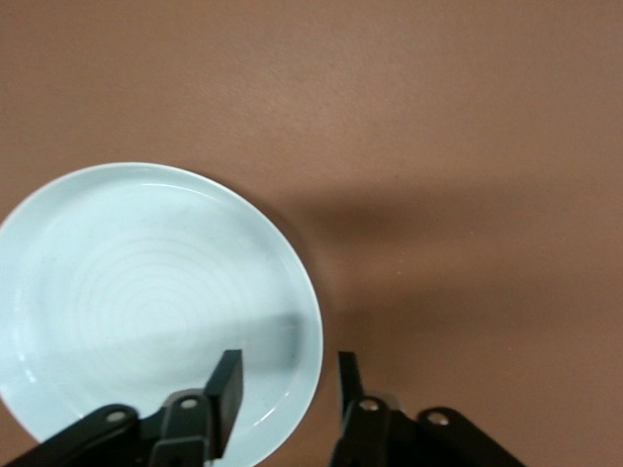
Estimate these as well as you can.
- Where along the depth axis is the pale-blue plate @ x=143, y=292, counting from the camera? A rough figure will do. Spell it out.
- two hundred twenty millimetres
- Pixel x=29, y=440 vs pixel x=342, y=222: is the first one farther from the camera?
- yep
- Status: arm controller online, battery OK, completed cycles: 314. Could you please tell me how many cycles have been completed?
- 314 cycles
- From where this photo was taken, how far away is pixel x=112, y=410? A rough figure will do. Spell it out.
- one hundred twelve millimetres
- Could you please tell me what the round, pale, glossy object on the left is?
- It is a plate.
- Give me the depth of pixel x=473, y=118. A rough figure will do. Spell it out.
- one hundred ninety-three millimetres
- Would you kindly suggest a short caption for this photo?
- Gripper over a plate on a brown surface
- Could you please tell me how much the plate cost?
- I'm sorry, but the plate's price can't be determined from the photo.
